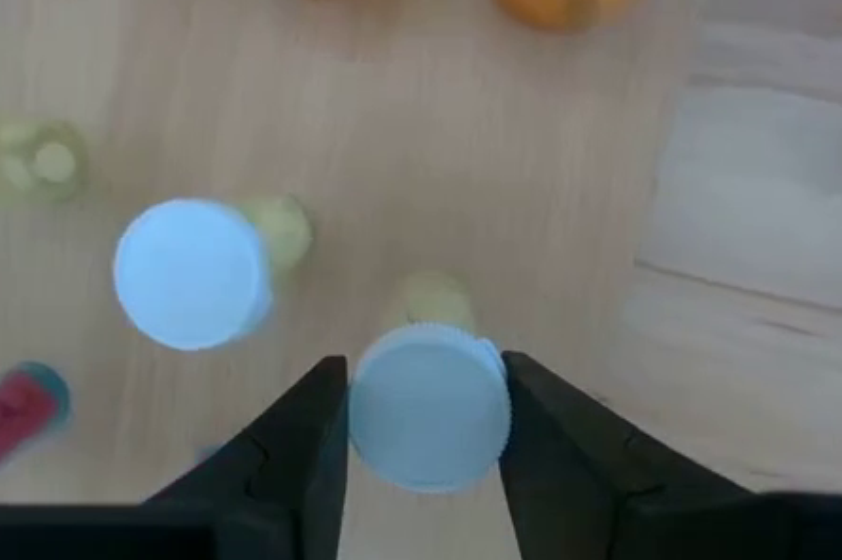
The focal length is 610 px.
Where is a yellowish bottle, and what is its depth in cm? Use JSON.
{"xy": [429, 404], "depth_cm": 9.1}
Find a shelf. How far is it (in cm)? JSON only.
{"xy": [576, 219], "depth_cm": 15.6}
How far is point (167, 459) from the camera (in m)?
0.188
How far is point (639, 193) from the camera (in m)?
0.153
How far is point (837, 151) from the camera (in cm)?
18.7
